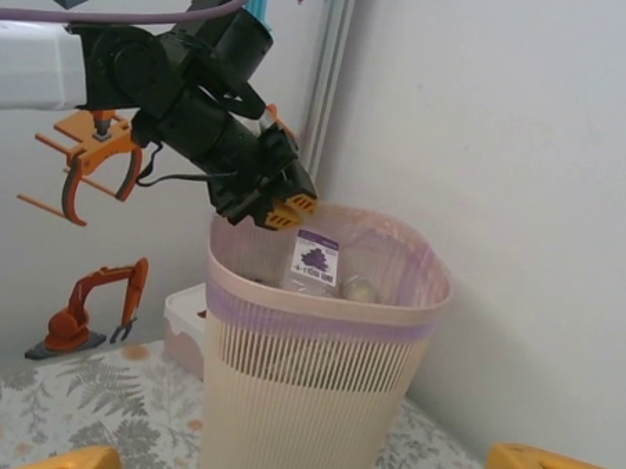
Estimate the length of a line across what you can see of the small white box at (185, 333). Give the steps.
Actual size ≈ 11.7 cm
Opposite edges: (185, 291), (185, 368)
Size in pixels = 368 - 291 = 77 px
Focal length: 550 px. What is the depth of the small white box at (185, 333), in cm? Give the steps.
Depth = focal length * actual size / size in pixels = 550 * 11.7 / 77 = 83.6 cm
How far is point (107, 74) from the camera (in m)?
0.38
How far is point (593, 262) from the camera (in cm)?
65.6
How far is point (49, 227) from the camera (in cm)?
76.1
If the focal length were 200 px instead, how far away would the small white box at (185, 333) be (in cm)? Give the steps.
Depth = focal length * actual size / size in pixels = 200 * 11.7 / 77 = 30.4 cm
